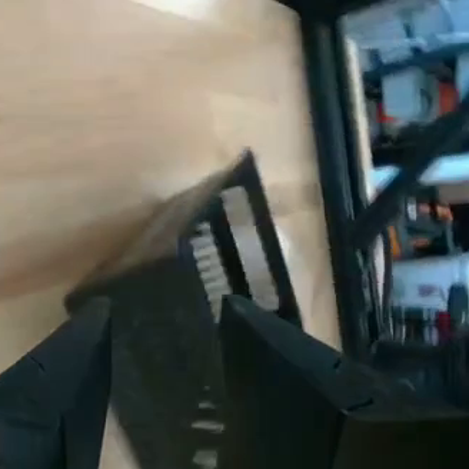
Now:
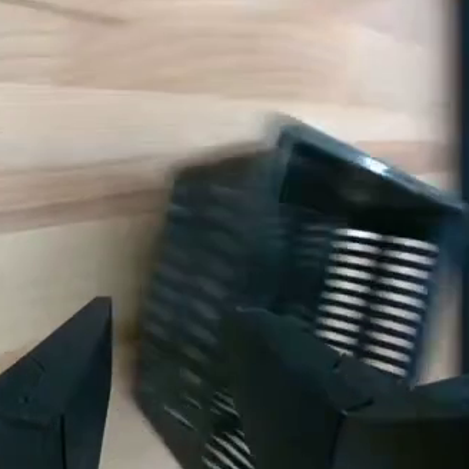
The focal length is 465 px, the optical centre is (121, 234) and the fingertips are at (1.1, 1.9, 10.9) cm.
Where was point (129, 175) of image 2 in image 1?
[16, 260]
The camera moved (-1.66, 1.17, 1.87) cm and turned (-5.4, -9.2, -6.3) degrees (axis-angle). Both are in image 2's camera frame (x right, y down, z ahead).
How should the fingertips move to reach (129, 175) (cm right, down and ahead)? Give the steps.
Match in image 1: (16, 260)
Lens distortion: small
With the camera's turn undone = (16, 260) rotated by (5.4, 9.2, 6.3) degrees = (92, 209)
Disparity in x = 92 - 129 = -37 px
Pixels from centre = 92 - 121 = -29 px
Depth = (focal length * move right - pixels from centre * move ahead) / disparity = (465 * (-1.66) - (-29) * 1.87) / (-37) = (-771.9 - (-54.23)) / (-37) = -717.67 / (-37) = 19.4 cm
Right of the camera = (x - centre x) * depth / focal length = (129 - 121) * 19.4 / 465 = 0.3 cm
Down from the camera = (y - centre y) * depth / focal length = (175 - 234) * 19.4 / 465 = -2.5 cm
From the fingertips = (right, down, depth) - fingertips = (0.3, -2.5, 19.4) - (1.1, 1.9, 10.9) = (-0.8, -4.4, 8.5) cm
Is that point where the fingertips would close? no
